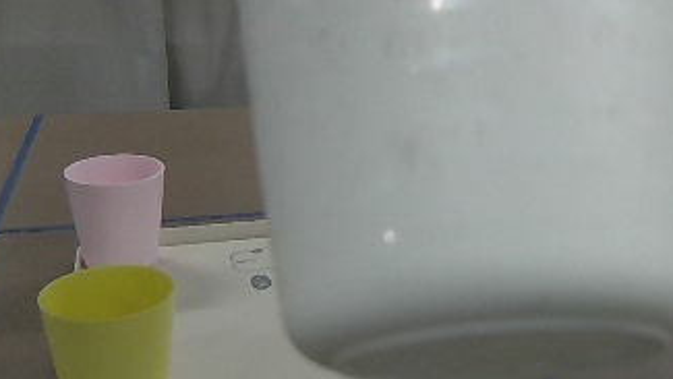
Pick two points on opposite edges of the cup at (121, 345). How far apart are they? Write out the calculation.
Physical size ≈ 6.7 cm
Endpoints: (50, 345), (170, 345)
Size in pixels = 170 - 50 = 120 px
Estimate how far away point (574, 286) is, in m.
0.139
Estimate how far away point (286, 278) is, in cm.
15.2
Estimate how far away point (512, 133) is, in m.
0.140
